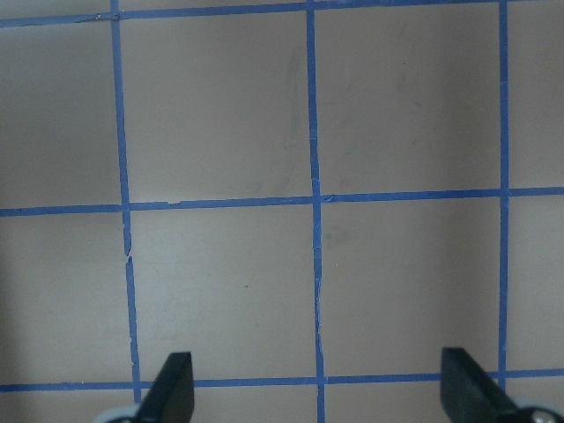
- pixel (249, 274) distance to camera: 531 millimeters
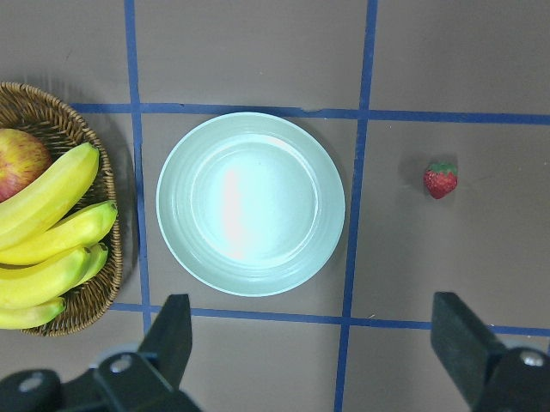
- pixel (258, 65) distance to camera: 406 millimeters
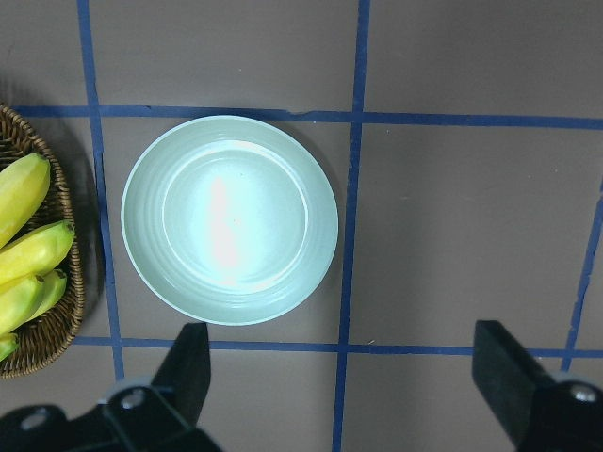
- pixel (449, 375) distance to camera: 474 millimeters
